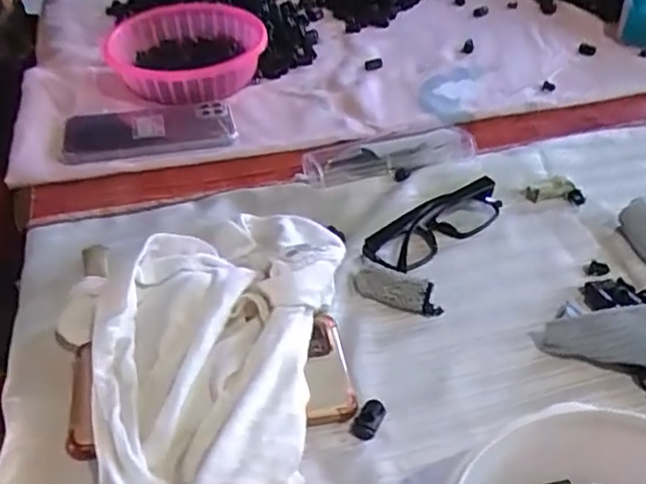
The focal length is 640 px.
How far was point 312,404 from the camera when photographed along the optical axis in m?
0.39

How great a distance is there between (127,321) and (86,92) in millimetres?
443

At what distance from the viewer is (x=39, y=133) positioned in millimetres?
632

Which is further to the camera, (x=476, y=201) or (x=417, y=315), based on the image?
(x=476, y=201)

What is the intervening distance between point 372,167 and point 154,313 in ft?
0.82

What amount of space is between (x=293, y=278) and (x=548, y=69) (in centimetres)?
53.6

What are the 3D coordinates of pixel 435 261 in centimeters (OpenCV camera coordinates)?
(8.8, 1.5, 50.6)

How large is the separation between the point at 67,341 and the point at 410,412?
23.1 cm

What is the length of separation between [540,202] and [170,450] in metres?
0.38

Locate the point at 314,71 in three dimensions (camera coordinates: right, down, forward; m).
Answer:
(-0.013, -0.243, 0.918)

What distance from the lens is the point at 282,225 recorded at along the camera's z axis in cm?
49.2

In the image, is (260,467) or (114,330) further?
(114,330)

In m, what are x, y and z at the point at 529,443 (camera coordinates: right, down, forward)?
(0.098, 0.095, 0.306)

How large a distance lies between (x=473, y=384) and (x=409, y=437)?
0.06m

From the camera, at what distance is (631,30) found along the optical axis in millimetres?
799

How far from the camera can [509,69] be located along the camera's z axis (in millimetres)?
779

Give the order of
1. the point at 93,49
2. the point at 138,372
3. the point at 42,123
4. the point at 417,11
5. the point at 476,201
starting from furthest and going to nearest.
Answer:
the point at 417,11 → the point at 93,49 → the point at 42,123 → the point at 476,201 → the point at 138,372

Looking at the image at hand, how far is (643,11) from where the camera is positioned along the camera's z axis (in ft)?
2.60

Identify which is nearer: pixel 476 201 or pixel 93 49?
pixel 476 201

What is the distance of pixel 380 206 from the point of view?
1.762ft

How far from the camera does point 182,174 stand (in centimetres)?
66.7

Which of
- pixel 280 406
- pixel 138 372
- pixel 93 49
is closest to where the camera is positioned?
pixel 280 406

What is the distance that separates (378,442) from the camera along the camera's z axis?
0.38 meters
